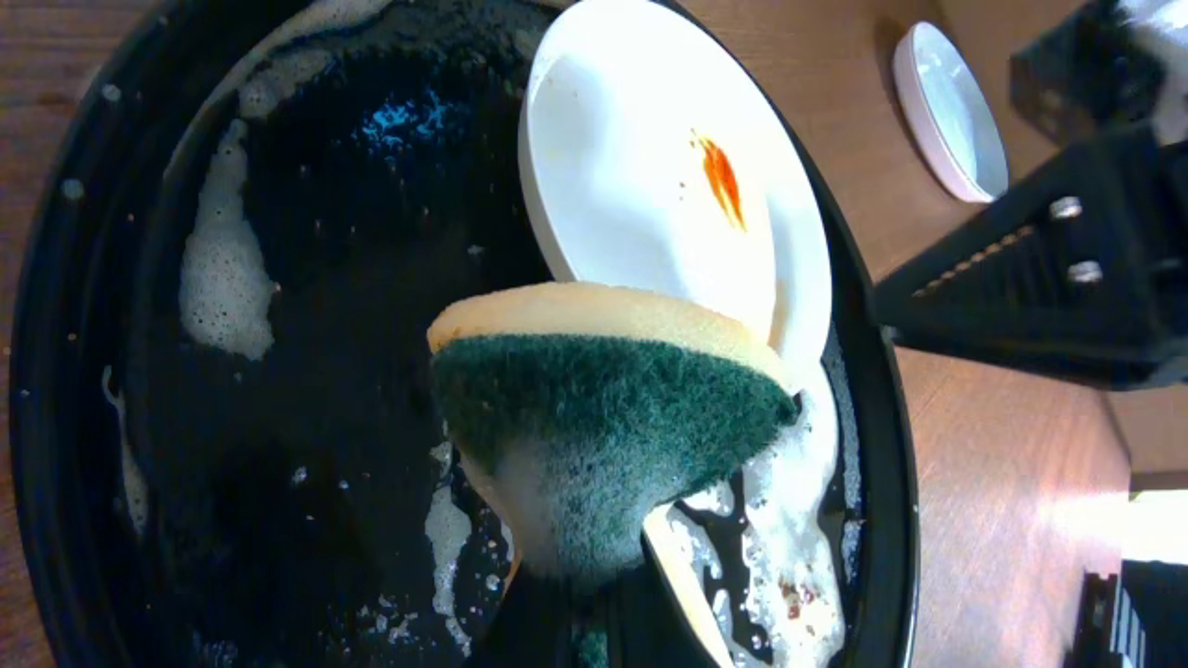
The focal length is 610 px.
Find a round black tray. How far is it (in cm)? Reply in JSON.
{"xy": [192, 39], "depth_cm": 14.9}
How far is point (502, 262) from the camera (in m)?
0.205
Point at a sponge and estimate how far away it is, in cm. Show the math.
Pixel: (613, 398)
Edge pixels: (539, 286), (674, 499)
Apparent size = √((674 - 539)² + (499 - 286)²) = 252 px
True size ≈ 3.5 cm
Distance = focal length × true size / apparent size = 610 × 3.5 / 252 = 8.5 cm
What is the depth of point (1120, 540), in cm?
63.7
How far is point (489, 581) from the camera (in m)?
0.174
